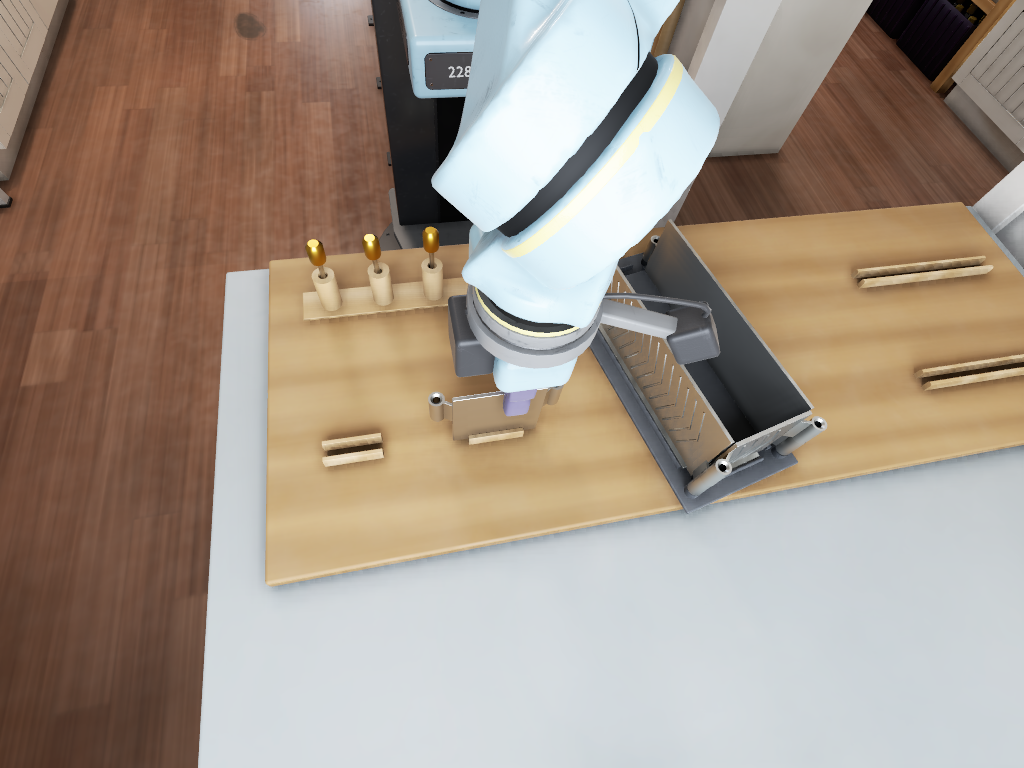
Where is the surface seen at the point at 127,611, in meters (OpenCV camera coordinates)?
(-0.778, 0.460, 1.066)

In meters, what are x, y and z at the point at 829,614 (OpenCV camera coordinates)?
(0.237, 0.172, 0.394)

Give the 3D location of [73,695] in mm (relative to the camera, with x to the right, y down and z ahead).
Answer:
(-826, 587, 992)

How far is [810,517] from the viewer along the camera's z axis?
42.9 cm

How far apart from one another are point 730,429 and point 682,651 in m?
0.176

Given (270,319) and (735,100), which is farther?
(735,100)

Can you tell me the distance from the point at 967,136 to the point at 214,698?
300.2 centimetres

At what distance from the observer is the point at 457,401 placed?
35.9cm

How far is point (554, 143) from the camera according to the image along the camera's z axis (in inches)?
5.94

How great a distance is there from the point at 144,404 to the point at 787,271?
1397mm

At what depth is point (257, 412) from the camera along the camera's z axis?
0.428m

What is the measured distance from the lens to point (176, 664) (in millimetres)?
1030

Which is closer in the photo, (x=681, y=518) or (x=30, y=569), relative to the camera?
(x=681, y=518)

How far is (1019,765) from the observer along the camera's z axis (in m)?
0.358

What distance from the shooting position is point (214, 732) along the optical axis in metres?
0.325

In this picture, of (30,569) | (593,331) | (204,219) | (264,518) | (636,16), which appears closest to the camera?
(636,16)

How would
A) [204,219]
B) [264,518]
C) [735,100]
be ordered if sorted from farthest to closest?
[735,100], [204,219], [264,518]

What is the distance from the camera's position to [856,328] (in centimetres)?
51.5

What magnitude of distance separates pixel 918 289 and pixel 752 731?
465 millimetres

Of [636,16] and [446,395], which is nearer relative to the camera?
[636,16]

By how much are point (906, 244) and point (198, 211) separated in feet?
5.717

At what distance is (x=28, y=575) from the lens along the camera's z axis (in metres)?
1.080

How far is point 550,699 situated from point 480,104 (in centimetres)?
35.2
